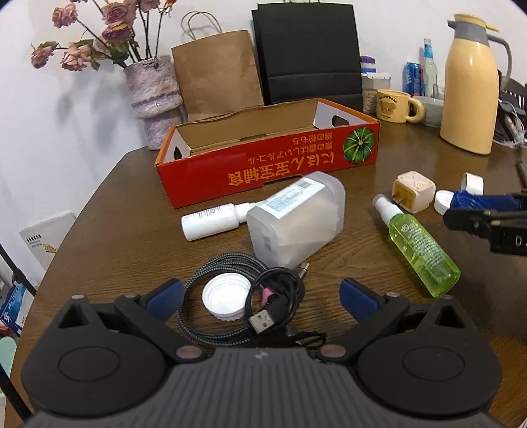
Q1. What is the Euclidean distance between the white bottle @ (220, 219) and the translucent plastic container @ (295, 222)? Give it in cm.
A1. It comes to 10.0cm.

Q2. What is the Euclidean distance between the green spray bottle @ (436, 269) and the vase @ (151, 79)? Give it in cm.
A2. It comes to 62.3cm.

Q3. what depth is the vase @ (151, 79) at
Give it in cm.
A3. Somewhere near 46.4cm.

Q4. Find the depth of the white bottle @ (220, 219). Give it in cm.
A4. Depth: 26.2cm.

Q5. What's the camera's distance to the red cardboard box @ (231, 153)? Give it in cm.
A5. It's about 30.2cm away.

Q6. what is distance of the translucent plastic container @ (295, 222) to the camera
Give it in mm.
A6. It's roughly 192mm from the lens.

